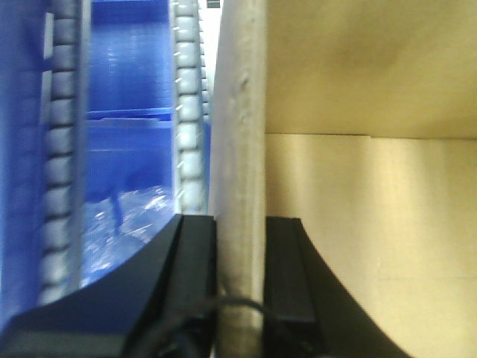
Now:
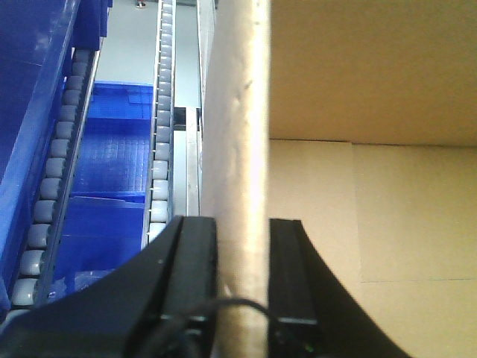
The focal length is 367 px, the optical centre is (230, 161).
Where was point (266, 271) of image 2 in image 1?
moved
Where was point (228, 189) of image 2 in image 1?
moved
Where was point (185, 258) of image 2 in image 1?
on the gripper
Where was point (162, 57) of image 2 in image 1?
out of view
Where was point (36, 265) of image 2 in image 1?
[62, 267]
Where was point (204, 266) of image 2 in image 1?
on the gripper
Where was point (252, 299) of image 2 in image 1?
moved
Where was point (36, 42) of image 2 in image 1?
out of view
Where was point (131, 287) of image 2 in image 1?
on the gripper
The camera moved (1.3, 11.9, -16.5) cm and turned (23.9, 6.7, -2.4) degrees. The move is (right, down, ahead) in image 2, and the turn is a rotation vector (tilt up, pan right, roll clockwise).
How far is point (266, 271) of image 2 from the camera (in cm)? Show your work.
Same point in image 1: it moved, so can't triangulate
Depth by eye ≈ 8.8 cm
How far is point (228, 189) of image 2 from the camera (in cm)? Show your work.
Same point in image 1: it moved, so can't triangulate
Depth by eye ≈ 9.9 cm
